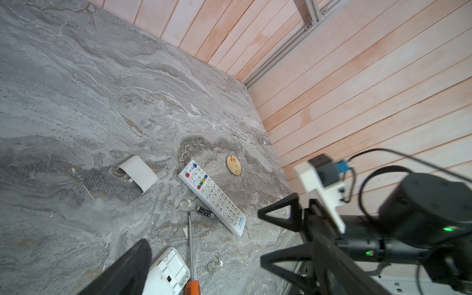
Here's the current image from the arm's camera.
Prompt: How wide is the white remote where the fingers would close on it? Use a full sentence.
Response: Width-wise, the white remote comes in at 4.6 cm.

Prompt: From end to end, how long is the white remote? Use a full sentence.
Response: The real-world length of the white remote comes to approximately 18.0 cm.

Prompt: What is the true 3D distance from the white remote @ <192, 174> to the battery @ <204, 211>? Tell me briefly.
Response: Straight-line distance, the white remote @ <192, 174> to the battery @ <204, 211>: 7.2 cm.

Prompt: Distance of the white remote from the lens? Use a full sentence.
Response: The distance between the lens and the white remote is 33.5 cm.

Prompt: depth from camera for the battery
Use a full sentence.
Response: The battery is at a depth of 32.7 cm.

